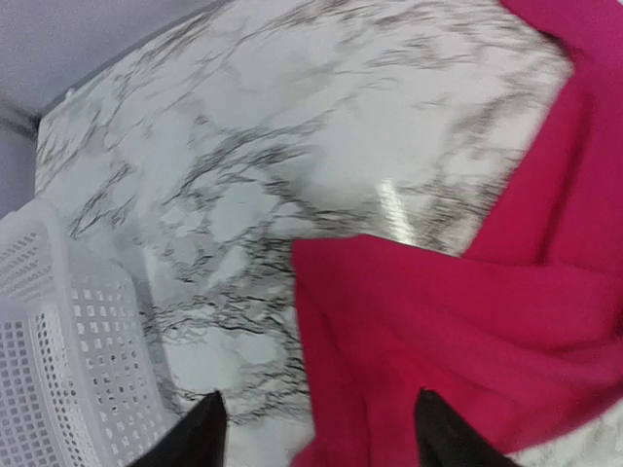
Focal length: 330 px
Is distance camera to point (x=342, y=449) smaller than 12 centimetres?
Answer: No.
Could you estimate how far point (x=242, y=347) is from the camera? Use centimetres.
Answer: 22.6 centimetres, roughly.
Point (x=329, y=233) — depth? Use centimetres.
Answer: Estimated at 22.7 centimetres.
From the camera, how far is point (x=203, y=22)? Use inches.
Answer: Point (x=203, y=22) sits about 11.2 inches away.
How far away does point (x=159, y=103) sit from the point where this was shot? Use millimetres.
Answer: Close to 275 millimetres.
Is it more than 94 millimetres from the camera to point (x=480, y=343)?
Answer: Yes.
